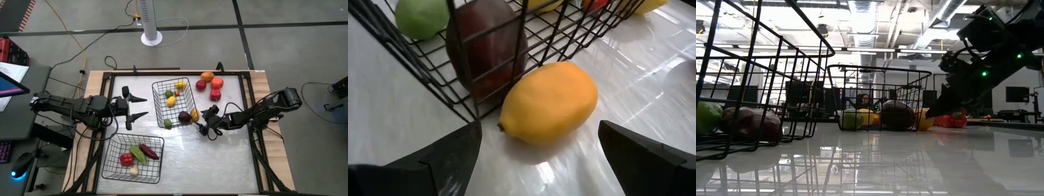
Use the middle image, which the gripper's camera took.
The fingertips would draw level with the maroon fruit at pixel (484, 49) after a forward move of 1 inch.
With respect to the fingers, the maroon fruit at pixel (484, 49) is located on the left.
